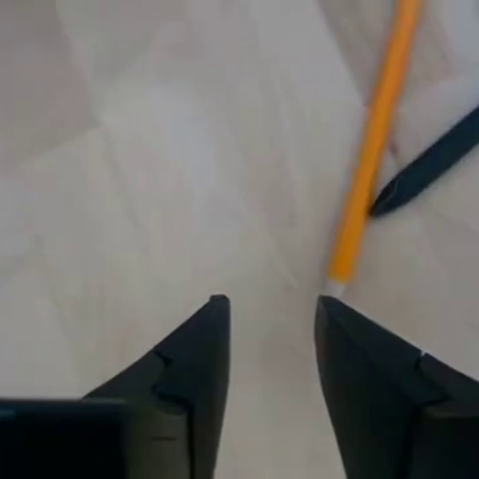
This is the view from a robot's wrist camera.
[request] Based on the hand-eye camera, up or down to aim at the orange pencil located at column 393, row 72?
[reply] up
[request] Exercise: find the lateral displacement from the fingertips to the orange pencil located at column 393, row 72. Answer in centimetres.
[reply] 4.8 cm right
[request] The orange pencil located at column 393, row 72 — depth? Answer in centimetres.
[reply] 15.4 cm
